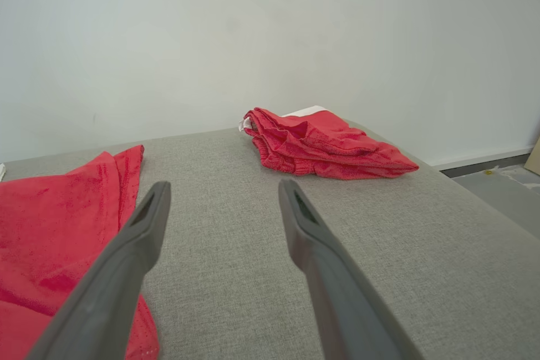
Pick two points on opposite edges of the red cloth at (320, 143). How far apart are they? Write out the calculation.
Physical span: about 16.7 cm
Opposite edges: (253, 137), (399, 151)
Span in the image = sqrt((399 - 253)^2 + (151 - 137)^2) = 147 px
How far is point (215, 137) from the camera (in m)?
0.420
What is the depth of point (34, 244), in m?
0.209
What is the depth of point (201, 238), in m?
0.231
